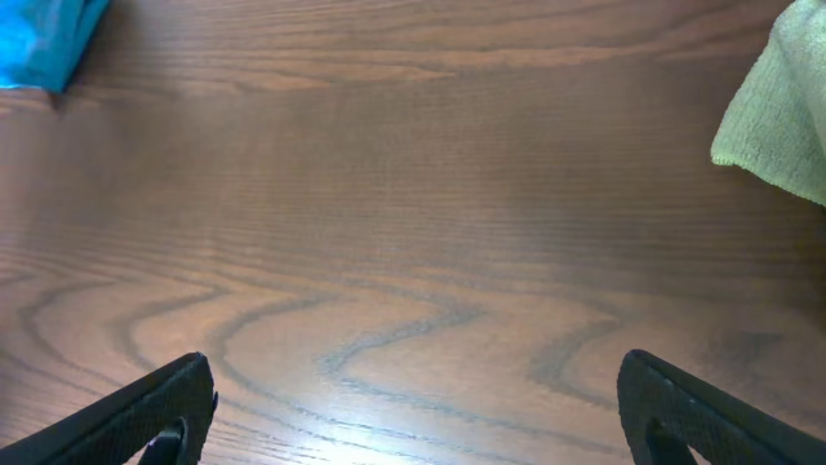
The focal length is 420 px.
**How far ahead of the fingertips is the green cloth at pixel (772, 127), measured along the gripper's pointing direction?**
about 17.1 cm

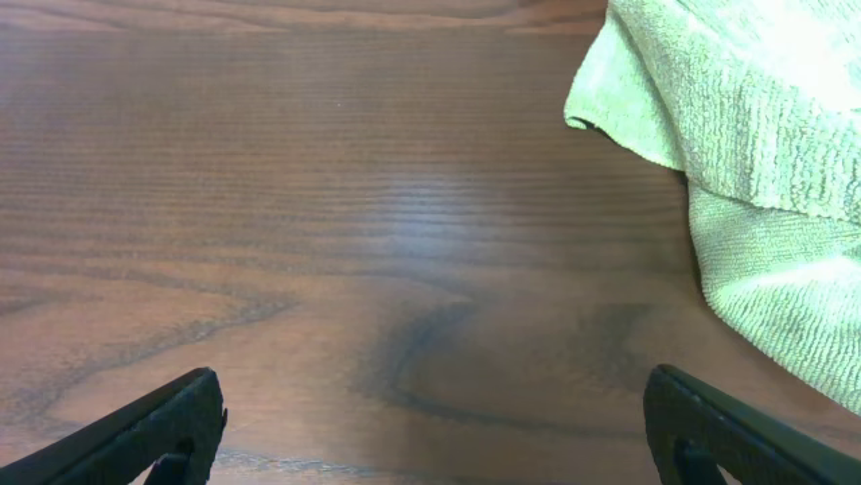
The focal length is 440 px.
**How far ahead of the fingertips is the cloth at pixel (719, 80), measured along the gripper's pointing direction?**
about 11.3 cm

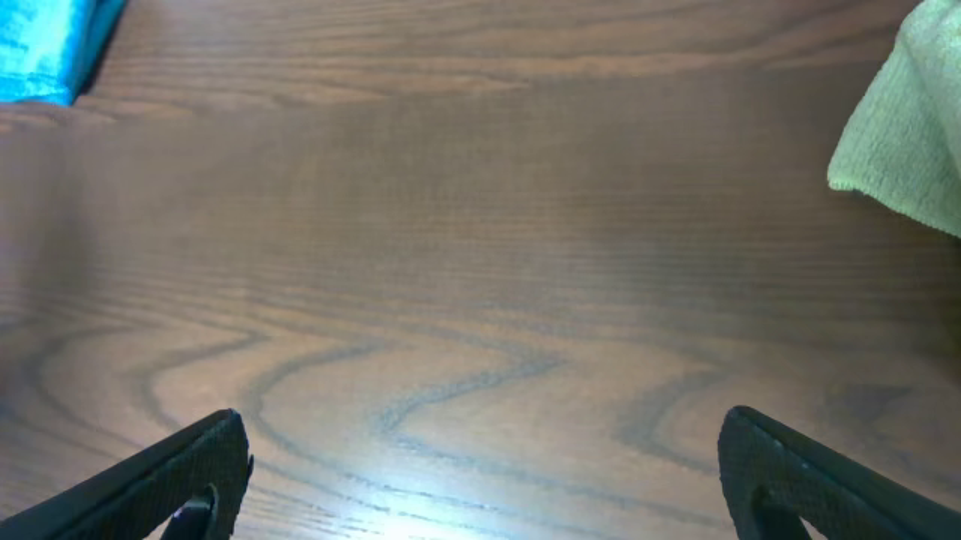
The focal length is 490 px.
**How far ahead of the fingertips is the lime-green cloth at pixel (895, 162), measured along the gripper's pointing direction?**
about 16.7 cm

